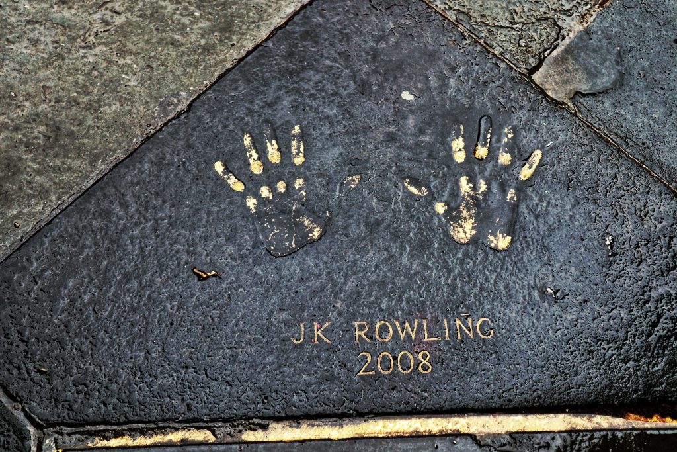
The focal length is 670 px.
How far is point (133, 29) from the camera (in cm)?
93.2
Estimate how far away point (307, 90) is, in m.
0.926
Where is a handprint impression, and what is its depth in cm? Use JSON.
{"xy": [281, 197], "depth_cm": 88.6}
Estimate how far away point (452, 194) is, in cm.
89.2
